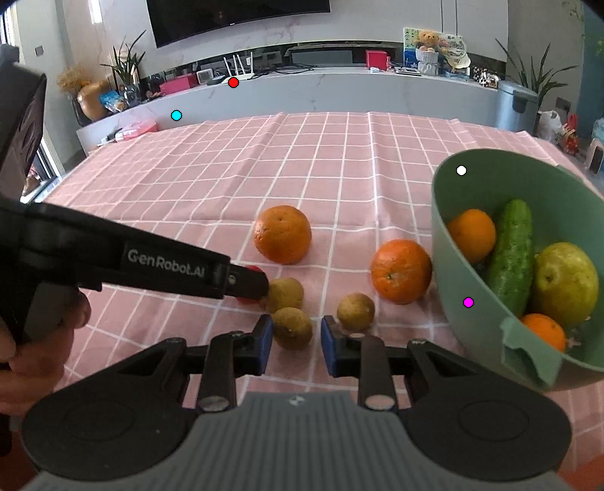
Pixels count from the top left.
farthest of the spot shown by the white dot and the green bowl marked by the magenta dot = the spot shown by the white dot
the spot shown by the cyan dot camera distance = 1631 millimetres
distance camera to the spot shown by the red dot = 1443 millimetres
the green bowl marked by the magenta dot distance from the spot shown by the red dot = 1763 millimetres
